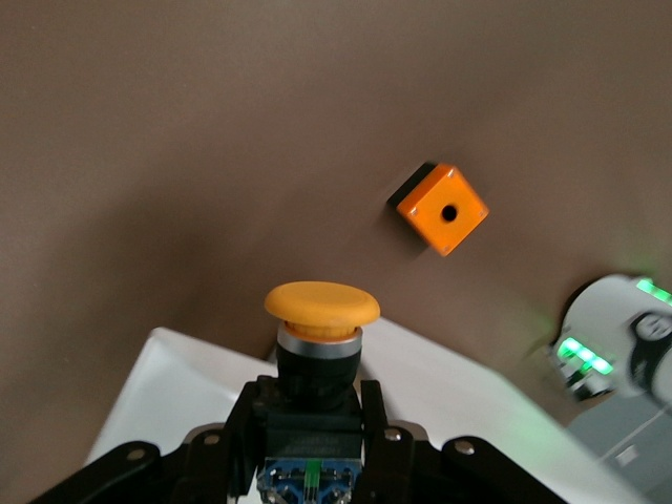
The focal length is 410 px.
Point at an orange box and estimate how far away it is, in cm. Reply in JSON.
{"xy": [437, 200], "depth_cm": 45.0}
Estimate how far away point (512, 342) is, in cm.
63.7
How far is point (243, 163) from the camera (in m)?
0.44
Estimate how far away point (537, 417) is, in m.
0.54
